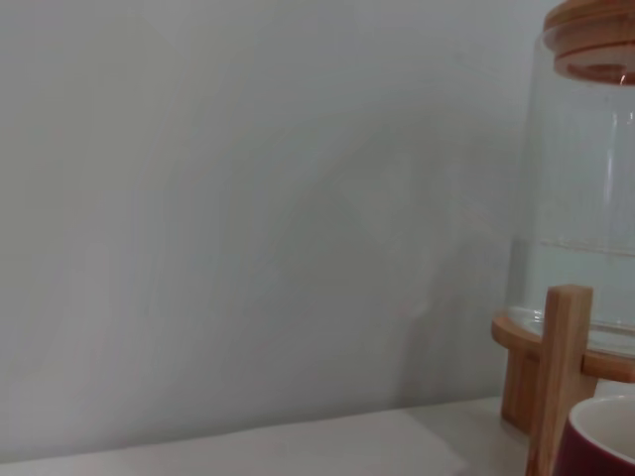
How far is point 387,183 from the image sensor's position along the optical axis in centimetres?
49.6

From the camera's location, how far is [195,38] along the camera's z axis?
41.1 centimetres

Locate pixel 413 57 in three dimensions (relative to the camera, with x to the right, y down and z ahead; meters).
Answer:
(0.083, -0.149, 0.492)

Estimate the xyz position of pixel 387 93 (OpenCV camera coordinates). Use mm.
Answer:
(61, -118, 485)

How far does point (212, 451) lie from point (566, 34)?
36.0cm

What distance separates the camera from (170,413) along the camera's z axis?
1.424ft

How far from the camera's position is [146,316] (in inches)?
16.45

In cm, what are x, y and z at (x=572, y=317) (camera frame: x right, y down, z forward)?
(14.9, 4.4, 34.7)

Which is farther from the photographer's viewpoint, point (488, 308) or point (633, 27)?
point (488, 308)

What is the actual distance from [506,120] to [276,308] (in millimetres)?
271

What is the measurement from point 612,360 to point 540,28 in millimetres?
330

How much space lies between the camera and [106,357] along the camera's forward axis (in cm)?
40.9

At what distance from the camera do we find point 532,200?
17.30 inches

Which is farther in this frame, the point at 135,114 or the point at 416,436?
the point at 416,436

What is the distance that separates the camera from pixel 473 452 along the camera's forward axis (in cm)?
44.7

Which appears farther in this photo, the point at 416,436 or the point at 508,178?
the point at 508,178

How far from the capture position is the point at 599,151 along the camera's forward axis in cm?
40.7

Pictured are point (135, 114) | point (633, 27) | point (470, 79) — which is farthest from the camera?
point (470, 79)

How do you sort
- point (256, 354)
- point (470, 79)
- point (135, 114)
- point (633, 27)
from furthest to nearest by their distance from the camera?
point (470, 79), point (256, 354), point (135, 114), point (633, 27)

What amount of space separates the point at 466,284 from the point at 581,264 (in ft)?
0.59

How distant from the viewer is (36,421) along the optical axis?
1.291 feet

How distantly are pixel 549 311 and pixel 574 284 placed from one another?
0.126 ft

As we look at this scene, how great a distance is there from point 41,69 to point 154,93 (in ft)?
0.22
